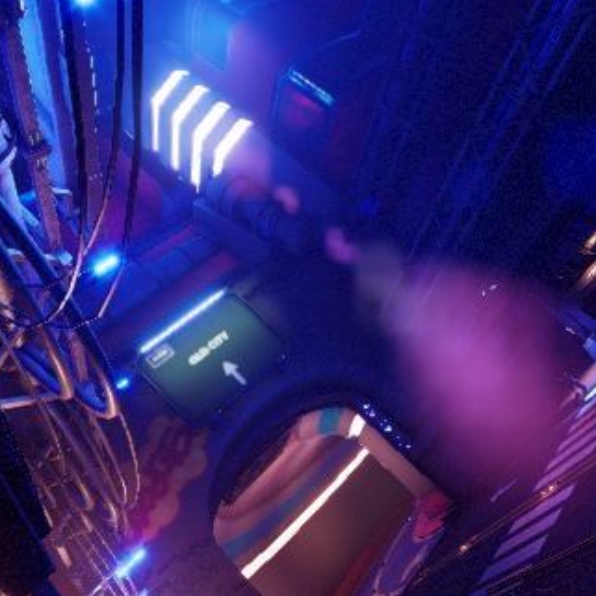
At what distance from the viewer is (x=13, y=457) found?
3205 mm

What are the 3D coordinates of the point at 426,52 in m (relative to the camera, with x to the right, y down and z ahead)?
(6.66, -12.81, 29.25)

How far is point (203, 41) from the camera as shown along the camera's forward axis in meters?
43.6

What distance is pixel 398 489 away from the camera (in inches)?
3046

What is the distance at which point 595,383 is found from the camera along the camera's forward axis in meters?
26.4

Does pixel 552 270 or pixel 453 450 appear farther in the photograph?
pixel 453 450

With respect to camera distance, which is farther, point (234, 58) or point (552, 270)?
point (234, 58)

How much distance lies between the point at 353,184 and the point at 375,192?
3037 mm

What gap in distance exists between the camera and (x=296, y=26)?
40.9 meters

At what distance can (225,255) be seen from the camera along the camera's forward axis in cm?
4297

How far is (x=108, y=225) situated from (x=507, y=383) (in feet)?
118

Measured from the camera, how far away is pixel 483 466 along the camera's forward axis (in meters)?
34.8

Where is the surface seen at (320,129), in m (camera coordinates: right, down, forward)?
(1.56, -11.96, 40.21)

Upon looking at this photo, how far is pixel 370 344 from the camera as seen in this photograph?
3846 centimetres

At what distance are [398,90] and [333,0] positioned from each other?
15897mm

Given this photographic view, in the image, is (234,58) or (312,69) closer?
(312,69)

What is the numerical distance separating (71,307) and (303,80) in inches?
1367

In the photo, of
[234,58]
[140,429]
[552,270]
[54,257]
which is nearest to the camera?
[54,257]

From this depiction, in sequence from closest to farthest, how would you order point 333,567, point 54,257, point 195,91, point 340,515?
point 54,257 → point 195,91 → point 333,567 → point 340,515

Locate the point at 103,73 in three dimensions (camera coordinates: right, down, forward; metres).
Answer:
(-18.65, -21.70, 54.80)

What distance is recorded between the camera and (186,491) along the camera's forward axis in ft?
104

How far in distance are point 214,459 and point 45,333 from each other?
83.9ft

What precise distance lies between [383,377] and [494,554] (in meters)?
15.5
